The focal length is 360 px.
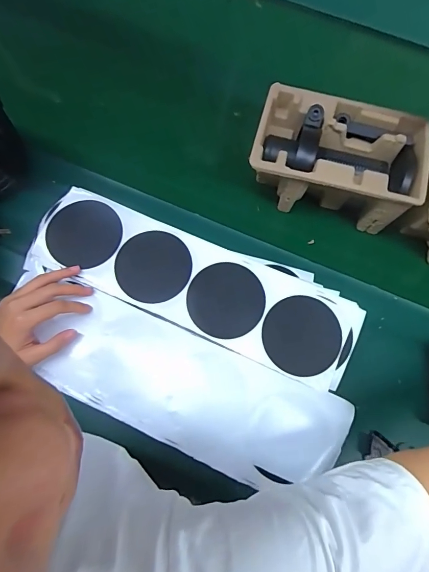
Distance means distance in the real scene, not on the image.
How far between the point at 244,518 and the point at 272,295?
0.269 metres

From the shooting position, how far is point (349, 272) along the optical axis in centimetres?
52.7

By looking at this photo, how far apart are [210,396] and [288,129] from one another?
399mm

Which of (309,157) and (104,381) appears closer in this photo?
(104,381)

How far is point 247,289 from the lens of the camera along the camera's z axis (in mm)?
447

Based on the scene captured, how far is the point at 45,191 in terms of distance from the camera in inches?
22.13

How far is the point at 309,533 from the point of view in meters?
0.210

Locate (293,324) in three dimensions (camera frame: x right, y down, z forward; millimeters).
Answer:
(96, 47, 439)

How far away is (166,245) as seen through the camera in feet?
1.513

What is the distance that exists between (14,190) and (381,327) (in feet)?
1.862

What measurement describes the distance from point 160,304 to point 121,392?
113 millimetres

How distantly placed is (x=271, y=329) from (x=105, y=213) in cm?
26.4

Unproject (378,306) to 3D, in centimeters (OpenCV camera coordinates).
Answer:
(22.9, 2.9, 50.6)

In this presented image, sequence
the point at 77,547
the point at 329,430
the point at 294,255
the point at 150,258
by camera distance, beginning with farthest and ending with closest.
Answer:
the point at 294,255 > the point at 150,258 > the point at 329,430 > the point at 77,547

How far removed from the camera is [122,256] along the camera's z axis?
46.1 cm

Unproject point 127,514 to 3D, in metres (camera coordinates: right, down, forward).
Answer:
(-0.051, 0.135, 0.214)

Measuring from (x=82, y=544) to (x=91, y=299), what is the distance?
298 mm

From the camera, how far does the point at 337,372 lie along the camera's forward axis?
1.419 ft

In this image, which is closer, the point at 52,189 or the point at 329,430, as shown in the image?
the point at 329,430

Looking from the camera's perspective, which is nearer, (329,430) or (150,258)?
(329,430)

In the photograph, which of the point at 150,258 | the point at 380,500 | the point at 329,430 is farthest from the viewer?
the point at 150,258

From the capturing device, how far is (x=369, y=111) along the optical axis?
0.502 meters

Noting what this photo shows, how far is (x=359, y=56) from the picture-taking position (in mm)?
785
